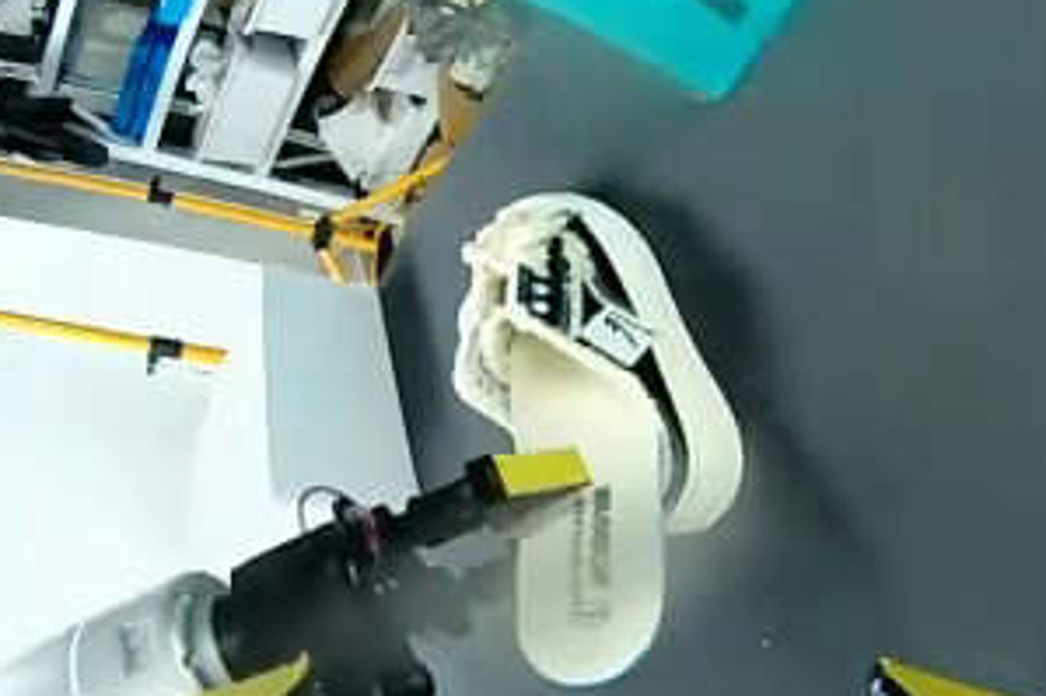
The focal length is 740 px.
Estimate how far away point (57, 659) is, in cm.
28.8
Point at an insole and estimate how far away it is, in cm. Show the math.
Pixel: (589, 568)
Opposite edges: (581, 365), (596, 680)
Size in the image = √((596 - 581)² + (680 - 365)²) = 315 px
Real size ≈ 15.4 cm
Depth = focal length · real size / size in the image = 740 · 15.4 / 315 = 36.2 cm
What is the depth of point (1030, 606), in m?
0.250
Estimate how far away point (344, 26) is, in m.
2.227
